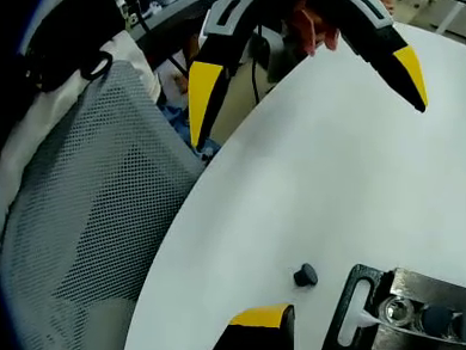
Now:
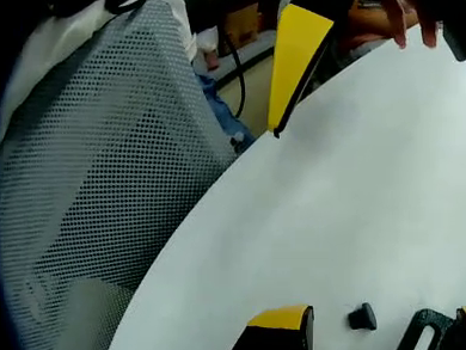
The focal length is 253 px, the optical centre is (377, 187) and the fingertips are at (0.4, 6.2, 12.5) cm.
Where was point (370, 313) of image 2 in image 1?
[309, 272]
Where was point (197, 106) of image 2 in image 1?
[169, 136]
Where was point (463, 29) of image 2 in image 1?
[350, 27]
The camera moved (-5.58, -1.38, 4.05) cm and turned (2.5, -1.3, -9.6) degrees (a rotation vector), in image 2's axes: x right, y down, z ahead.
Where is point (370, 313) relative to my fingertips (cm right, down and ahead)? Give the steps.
Same point in image 1: (309, 272)
Lens distortion: too large to triangulate
Depth: about 14.4 cm
Right of the camera: about -0.5 cm
Down from the camera: about 7.9 cm
From the fingertips = (right, down, depth) - fingertips = (-0.5, 7.9, 14.4) - (0.4, 6.2, 12.5) = (-0.9, 1.7, 1.9) cm
Would closing now pinch that exact spot? no
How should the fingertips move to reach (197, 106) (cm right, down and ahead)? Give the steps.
Same point in image 1: (169, 136)
Lens distortion: too large to triangulate
Depth: about 15.2 cm
Right of the camera: about -14.0 cm
Down from the camera: about -6.3 cm
From the fingertips = (right, down, depth) - fingertips = (-14.0, -6.3, 15.2) - (0.4, 6.2, 12.5) = (-14.4, -12.5, 2.7) cm
Would closing now pinch that exact spot? no
